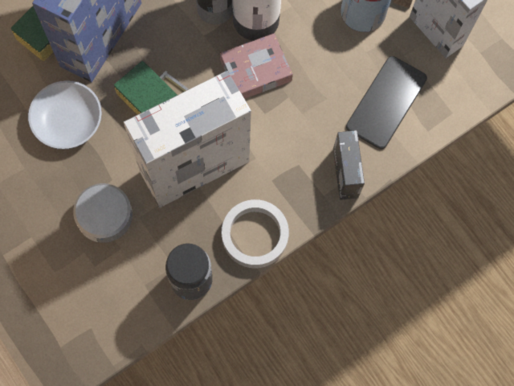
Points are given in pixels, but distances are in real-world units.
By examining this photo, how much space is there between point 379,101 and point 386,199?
26.84 inches

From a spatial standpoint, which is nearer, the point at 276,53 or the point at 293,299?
the point at 276,53

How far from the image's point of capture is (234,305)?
202.5 cm

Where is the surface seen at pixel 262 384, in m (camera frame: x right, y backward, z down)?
(0.011, -1.977, 0.413)

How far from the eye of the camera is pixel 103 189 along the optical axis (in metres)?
1.370

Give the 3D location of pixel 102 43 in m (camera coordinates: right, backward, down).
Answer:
(-0.239, -1.419, -0.231)

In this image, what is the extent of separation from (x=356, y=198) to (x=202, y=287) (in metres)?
0.285

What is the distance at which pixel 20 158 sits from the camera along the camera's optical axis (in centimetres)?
141.8

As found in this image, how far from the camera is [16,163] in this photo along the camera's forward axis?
4.646 feet

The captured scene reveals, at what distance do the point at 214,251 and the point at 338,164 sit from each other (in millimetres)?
229

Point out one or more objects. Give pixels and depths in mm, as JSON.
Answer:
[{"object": "box", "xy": [191, 138], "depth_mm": 1209}]

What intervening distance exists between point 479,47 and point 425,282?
710 millimetres

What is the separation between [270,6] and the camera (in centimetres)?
138.4

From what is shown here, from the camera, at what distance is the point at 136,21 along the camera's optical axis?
1491 millimetres

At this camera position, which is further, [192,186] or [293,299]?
[293,299]

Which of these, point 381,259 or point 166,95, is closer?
point 166,95

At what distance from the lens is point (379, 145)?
1.427 metres

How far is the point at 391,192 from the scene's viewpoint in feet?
6.919
